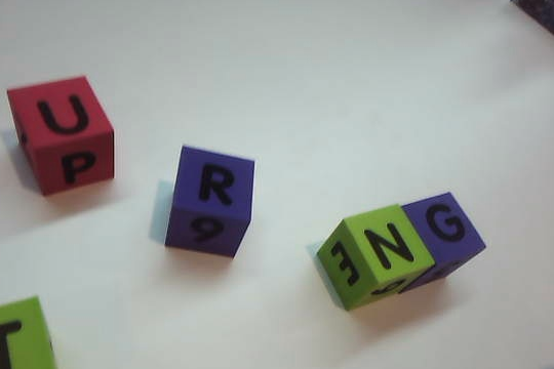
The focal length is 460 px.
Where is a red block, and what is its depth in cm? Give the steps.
Position in the image: (65, 131)
Endpoints: (52, 82), (79, 185)
Size in pixels = √((79 − 52)² + (185 − 82)²) = 106 px
Actual size ≈ 6.9 cm
Depth = focal length × actual size / size in pixels = 460 × 6.9 / 106 = 29.9 cm
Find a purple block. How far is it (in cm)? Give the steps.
Position in the image: (212, 193)
Endpoints: (204, 251), (221, 154)
Size in pixels = √((221 − 204)² + (251 − 154)²) = 98 px
Actual size ≈ 6.8 cm
Depth = focal length × actual size / size in pixels = 460 × 6.8 / 98 = 31.9 cm
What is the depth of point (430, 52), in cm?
53.1
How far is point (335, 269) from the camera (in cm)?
34.1
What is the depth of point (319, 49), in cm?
48.2
